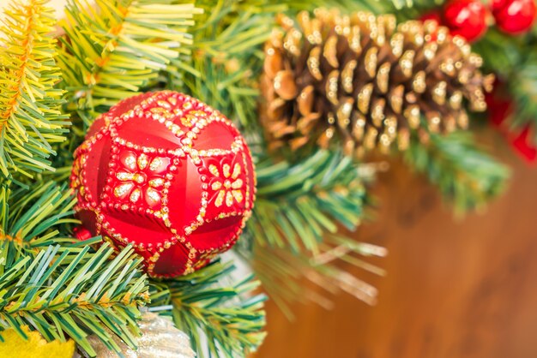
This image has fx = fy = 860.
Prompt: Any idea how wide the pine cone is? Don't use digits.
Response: Two inches.

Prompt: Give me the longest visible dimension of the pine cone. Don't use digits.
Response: Three inches.

